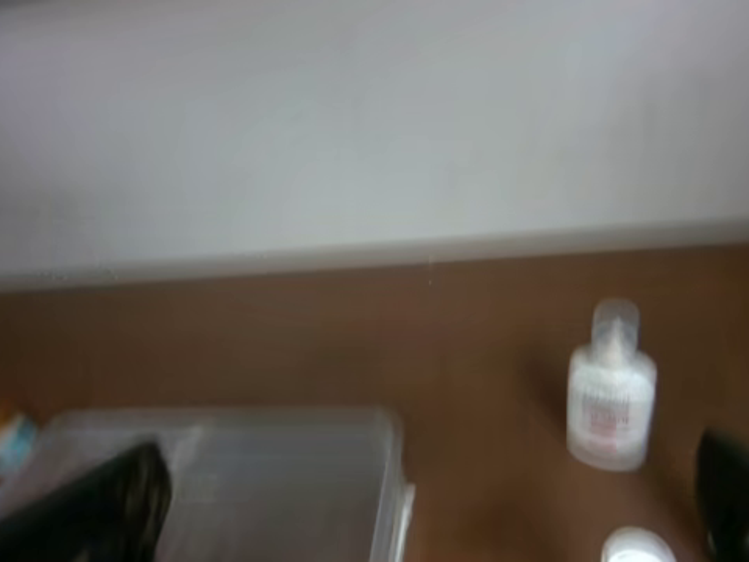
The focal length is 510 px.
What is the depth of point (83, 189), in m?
0.73
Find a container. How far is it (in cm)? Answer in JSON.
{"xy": [286, 475], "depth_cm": 44.2}
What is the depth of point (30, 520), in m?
0.06
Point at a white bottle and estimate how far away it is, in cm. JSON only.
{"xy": [612, 372], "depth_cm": 36.8}
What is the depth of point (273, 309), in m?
0.67
